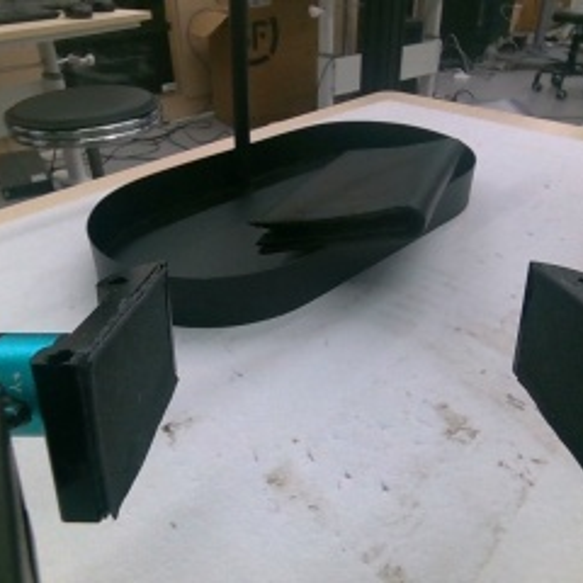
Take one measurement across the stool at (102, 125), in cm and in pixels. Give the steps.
Actual size ≈ 25.8 cm
Edge pixels: (32, 145), (158, 110)
Size in the image = √((158 - 32)² + (145 - 110)²) = 131 px
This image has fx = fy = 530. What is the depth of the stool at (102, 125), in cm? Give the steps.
Depth = focal length × actual size / size in the image = 530 × 25.8 / 131 = 104.4 cm
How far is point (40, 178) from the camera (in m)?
2.00
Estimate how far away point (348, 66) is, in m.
2.18
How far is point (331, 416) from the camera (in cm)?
21.9
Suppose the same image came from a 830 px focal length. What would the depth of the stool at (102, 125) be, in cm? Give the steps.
Depth = focal length × actual size / size in the image = 830 × 25.8 / 131 = 163.5 cm
